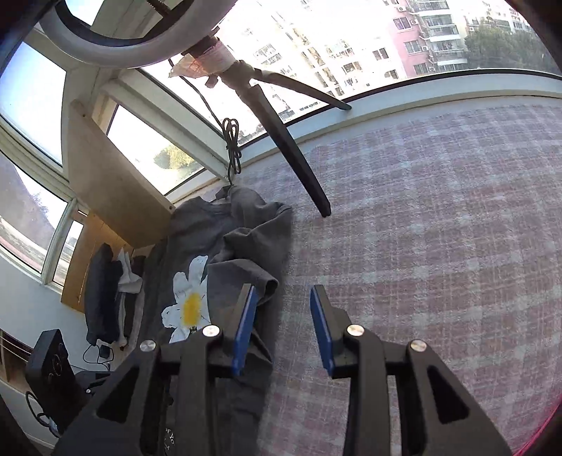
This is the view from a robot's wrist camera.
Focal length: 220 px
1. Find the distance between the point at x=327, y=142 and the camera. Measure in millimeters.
The point at x=327, y=142 sits about 291mm away.
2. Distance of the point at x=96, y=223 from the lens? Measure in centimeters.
64.7cm or so.
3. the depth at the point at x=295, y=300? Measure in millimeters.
Somewhere near 210mm.
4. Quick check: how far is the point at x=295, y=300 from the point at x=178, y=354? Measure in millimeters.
It's about 155mm.
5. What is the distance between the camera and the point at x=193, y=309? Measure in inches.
The camera is 12.1in from the point at x=193, y=309.
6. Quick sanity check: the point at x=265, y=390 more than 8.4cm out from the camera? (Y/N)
Y
